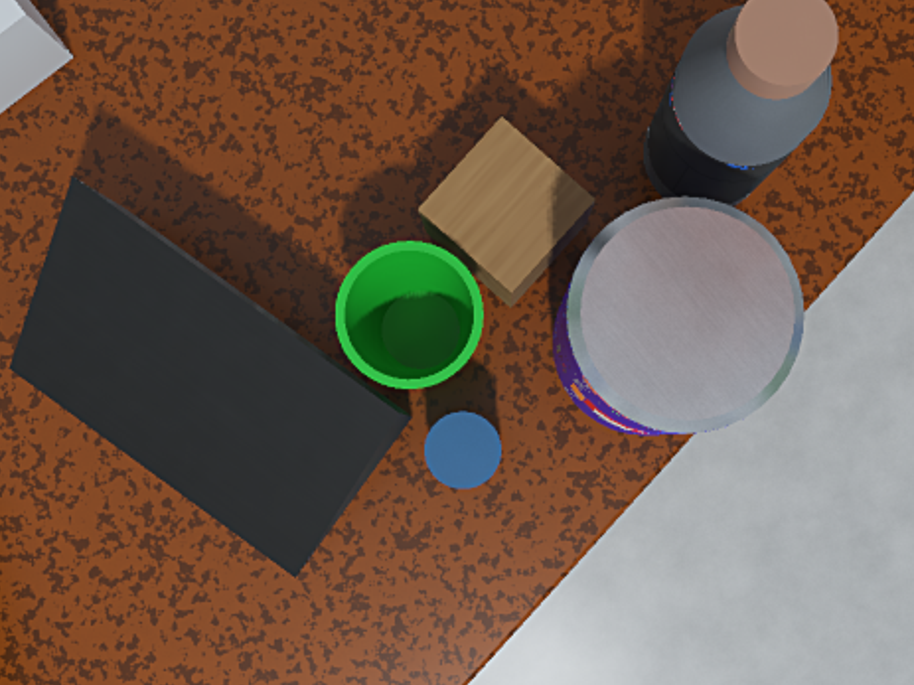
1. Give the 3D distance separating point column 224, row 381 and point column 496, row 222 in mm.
118 mm.
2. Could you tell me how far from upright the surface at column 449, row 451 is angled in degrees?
90°.
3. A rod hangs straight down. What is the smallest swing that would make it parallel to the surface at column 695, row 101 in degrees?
24°.
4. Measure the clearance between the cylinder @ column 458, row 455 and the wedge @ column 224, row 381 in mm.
11 mm.
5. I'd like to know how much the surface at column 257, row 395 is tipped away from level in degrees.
36°.
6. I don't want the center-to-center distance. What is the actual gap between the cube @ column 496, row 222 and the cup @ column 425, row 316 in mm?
6 mm.
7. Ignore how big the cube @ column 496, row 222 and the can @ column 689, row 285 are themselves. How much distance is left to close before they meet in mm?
13 mm.
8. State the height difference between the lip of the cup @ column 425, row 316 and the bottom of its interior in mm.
54 mm.
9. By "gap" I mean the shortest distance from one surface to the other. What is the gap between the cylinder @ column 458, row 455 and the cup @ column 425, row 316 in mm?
13 mm.
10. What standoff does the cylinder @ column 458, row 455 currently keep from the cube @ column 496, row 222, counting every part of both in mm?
46 mm.
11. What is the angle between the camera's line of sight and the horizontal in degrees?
84°.
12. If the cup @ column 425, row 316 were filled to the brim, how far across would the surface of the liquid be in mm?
46 mm.
